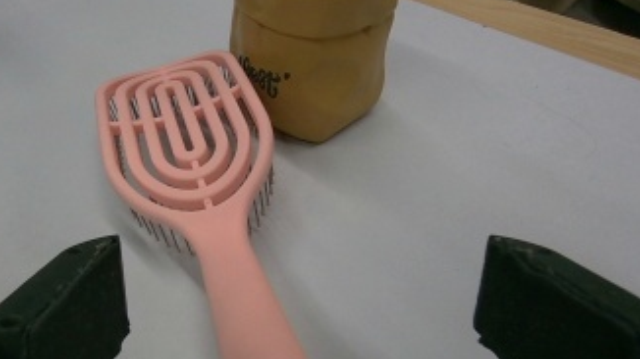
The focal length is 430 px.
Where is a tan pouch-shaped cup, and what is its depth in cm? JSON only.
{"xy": [307, 48], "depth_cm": 18.6}
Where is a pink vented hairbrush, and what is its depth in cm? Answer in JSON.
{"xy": [183, 118], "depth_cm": 19.4}
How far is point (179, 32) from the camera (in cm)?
31.2
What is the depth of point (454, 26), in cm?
29.7
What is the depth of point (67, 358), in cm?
7.1
